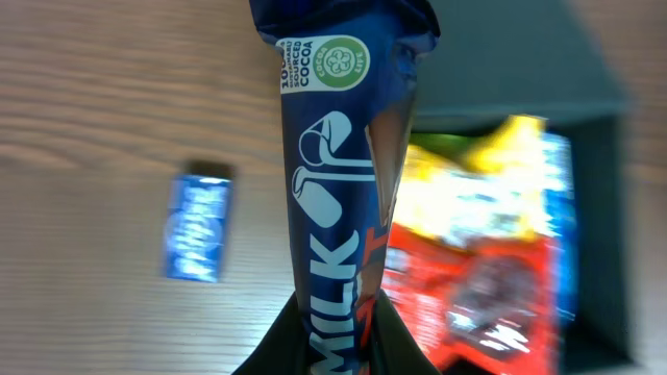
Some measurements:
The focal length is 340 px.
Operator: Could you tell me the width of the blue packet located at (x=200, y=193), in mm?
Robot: 41 millimeters
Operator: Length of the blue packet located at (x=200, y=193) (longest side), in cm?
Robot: 7.6 centimeters
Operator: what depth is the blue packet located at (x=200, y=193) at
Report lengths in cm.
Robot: 24.3 centimeters
